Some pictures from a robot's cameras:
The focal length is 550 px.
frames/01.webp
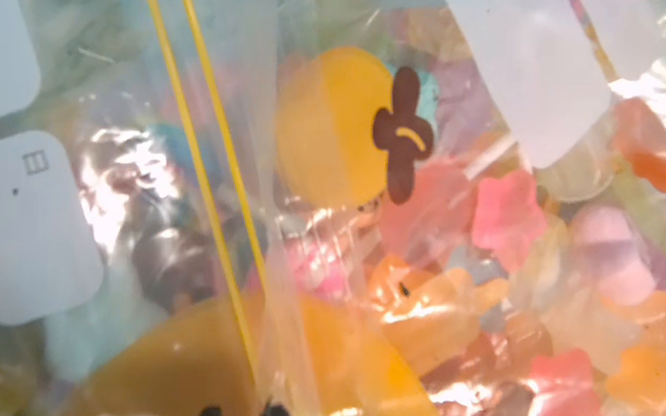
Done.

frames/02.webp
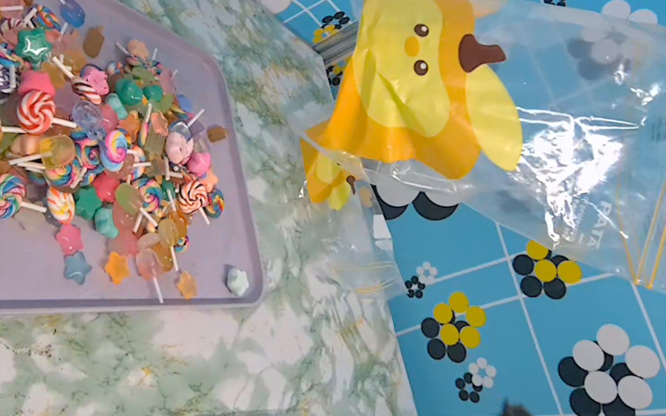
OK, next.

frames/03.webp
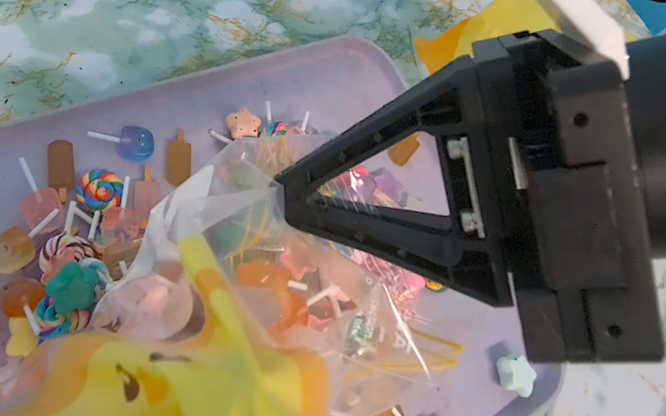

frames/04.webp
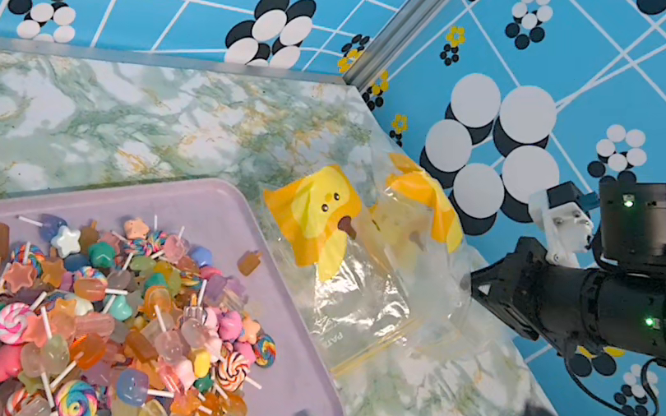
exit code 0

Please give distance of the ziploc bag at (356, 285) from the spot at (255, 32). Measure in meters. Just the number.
0.375
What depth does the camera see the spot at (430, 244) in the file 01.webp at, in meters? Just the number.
0.120
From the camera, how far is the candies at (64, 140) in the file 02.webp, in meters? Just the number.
0.341
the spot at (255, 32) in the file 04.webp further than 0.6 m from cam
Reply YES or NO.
YES
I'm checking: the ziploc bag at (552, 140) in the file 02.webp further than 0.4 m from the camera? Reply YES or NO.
NO
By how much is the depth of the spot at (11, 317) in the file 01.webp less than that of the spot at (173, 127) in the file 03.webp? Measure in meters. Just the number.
0.265
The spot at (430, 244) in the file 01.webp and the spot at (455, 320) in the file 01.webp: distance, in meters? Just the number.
0.016
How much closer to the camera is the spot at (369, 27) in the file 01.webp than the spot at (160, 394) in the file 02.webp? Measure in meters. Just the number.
0.310
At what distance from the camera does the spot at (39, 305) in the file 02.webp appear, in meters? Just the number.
0.341
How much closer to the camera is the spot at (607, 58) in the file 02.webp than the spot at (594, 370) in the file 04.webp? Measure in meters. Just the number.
0.530
